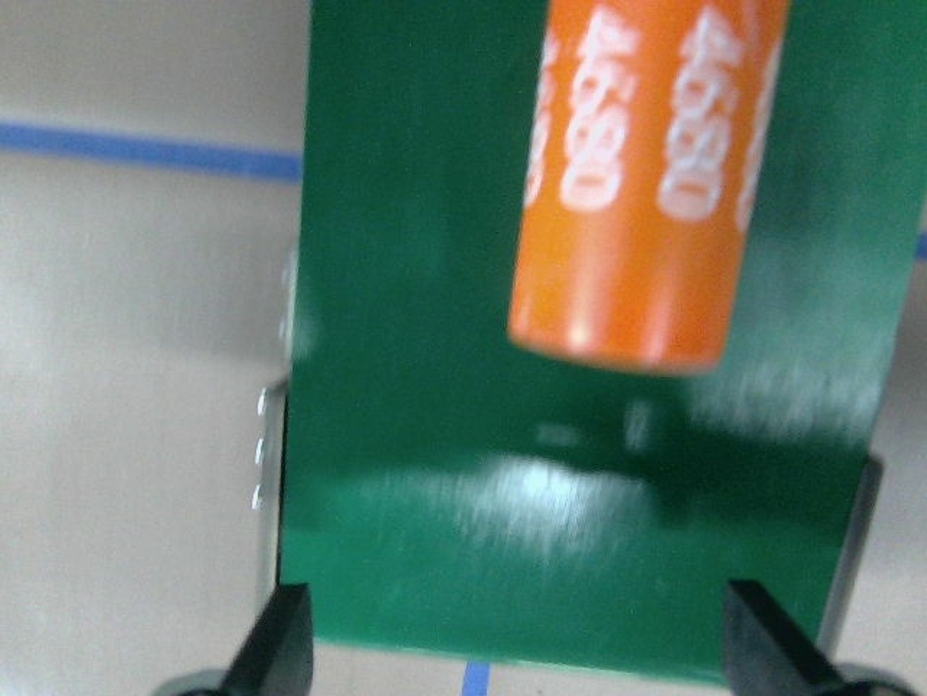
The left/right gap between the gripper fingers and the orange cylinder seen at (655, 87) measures 2.2 centimetres to the right.
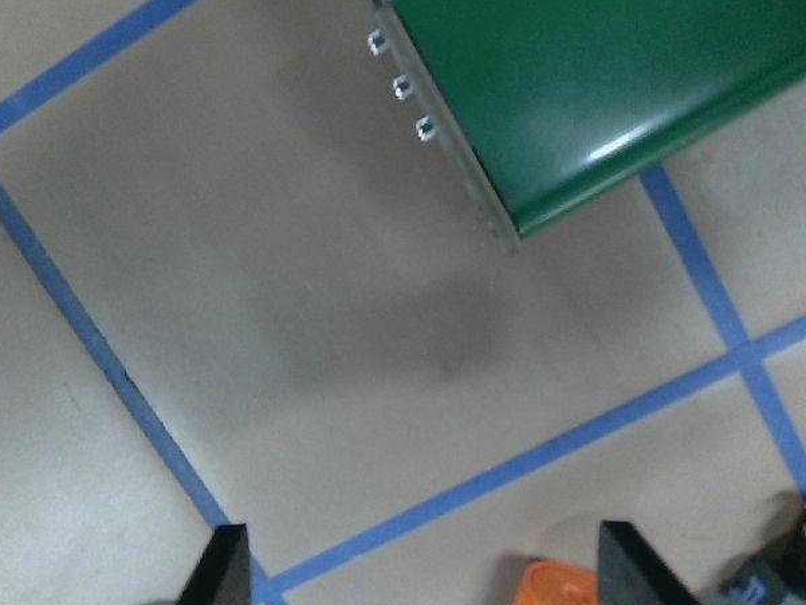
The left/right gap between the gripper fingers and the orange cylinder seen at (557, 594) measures 6.1 centimetres to the right.
